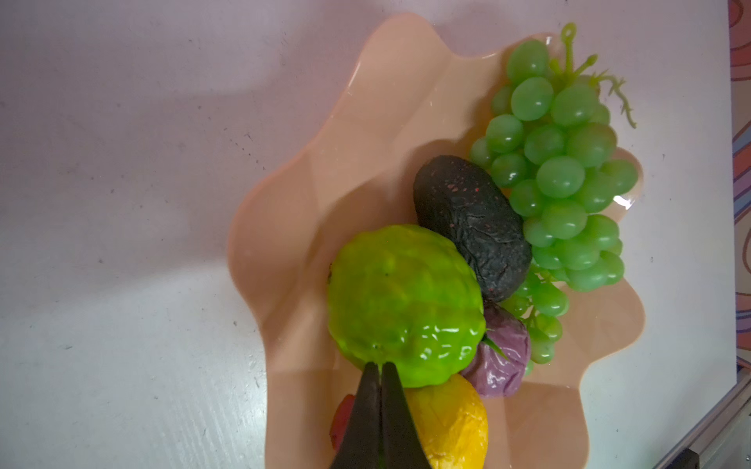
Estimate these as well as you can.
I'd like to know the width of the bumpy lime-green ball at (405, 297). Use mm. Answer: roughly 69 mm
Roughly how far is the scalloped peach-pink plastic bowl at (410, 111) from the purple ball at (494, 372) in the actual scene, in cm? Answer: roughly 14.1 cm
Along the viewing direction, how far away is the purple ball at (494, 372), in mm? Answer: roughly 144 mm
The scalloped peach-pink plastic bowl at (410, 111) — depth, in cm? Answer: roughly 14.4 cm
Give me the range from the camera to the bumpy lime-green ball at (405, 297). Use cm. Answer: roughly 10.6 cm
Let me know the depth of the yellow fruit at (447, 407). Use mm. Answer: roughly 121 mm
